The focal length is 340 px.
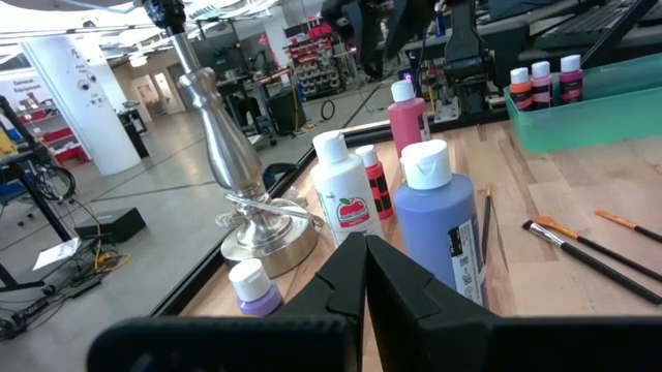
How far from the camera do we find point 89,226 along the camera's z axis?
2.647 m

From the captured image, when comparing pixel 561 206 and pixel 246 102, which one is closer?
pixel 561 206

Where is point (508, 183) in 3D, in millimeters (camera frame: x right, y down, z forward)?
(229, -8, 437)

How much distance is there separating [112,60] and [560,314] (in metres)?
5.357

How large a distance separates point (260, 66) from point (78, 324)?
335.6 cm

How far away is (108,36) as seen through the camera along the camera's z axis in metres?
4.177

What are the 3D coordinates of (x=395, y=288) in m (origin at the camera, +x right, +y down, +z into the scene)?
(0.013, 0.021, 0.070)

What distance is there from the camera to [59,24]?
3.546 meters

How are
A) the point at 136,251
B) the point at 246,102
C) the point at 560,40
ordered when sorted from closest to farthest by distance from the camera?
the point at 560,40
the point at 136,251
the point at 246,102

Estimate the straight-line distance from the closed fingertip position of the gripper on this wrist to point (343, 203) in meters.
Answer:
0.195

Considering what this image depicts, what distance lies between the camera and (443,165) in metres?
0.209

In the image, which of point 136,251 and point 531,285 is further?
point 136,251

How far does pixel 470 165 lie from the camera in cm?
50.8

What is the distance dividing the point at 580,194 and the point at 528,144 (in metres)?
0.145

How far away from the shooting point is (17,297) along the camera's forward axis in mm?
2275

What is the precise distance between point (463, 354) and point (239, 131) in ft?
1.296

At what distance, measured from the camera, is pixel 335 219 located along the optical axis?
0.319 m

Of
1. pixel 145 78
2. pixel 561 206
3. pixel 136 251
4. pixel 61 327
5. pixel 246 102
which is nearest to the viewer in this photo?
pixel 561 206

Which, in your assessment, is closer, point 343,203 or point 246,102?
point 343,203

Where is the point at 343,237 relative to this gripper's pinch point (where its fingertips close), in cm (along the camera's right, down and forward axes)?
(0.0, 2.8, 21.9)

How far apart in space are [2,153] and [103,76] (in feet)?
7.472

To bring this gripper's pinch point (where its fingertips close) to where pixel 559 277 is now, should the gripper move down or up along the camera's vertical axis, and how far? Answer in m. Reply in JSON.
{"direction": "down", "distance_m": 0.058}

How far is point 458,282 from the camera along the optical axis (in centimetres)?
22.4

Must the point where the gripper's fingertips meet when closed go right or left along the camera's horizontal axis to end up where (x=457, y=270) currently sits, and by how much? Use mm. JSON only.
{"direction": "right", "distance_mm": 71}

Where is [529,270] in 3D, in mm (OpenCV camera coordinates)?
(179, 75, 305)

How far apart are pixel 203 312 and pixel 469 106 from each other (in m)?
0.626

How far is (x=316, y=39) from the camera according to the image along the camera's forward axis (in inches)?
168.88
